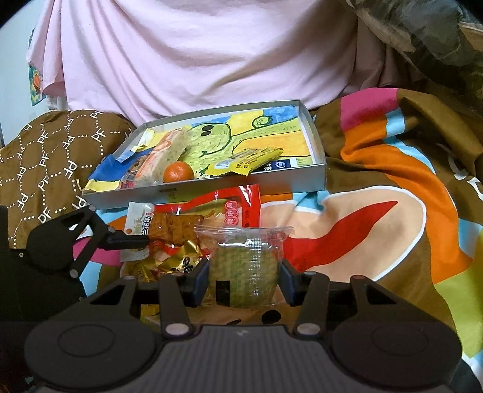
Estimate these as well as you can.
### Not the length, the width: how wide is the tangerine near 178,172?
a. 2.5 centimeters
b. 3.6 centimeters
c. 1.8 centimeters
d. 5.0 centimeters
b

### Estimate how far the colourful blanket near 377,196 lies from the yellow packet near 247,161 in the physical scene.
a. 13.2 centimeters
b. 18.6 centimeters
a

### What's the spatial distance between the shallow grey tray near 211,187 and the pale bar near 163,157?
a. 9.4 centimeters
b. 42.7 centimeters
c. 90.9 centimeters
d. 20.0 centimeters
a

